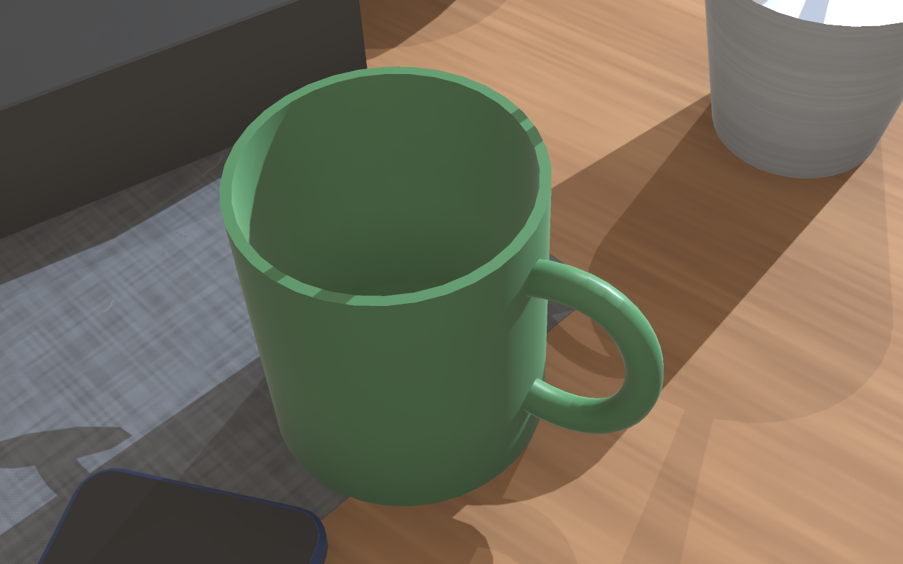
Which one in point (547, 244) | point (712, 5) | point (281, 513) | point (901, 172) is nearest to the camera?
point (547, 244)

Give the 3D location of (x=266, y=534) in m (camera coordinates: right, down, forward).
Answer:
(-0.052, 0.070, 0.345)

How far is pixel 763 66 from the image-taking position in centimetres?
39.5

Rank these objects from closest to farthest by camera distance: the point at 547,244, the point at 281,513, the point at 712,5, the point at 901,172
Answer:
1. the point at 547,244
2. the point at 281,513
3. the point at 712,5
4. the point at 901,172

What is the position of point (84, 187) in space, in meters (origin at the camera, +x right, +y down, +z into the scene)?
(-0.128, -0.033, 0.433)

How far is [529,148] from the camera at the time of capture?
12.67 inches

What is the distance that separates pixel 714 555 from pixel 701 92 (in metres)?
0.19

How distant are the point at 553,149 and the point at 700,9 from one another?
0.327ft

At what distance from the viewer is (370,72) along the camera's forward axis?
33.8 cm

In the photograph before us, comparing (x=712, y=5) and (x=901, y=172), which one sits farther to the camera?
(x=901, y=172)

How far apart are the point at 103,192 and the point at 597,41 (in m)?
0.20

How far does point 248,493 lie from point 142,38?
158 millimetres

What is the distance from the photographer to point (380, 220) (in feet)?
1.25

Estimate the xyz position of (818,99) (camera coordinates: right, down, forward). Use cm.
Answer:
(11.8, -5.9, 39.7)

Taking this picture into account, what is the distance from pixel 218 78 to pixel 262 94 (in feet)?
0.07

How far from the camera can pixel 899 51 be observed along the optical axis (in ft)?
1.25

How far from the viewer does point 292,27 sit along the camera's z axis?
1.415ft

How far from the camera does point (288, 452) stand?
37.1 cm

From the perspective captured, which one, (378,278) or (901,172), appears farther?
(901,172)

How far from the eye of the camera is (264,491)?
0.36 meters

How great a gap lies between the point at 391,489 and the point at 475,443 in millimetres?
29

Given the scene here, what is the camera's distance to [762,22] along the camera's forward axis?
380mm

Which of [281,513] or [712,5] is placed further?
[712,5]
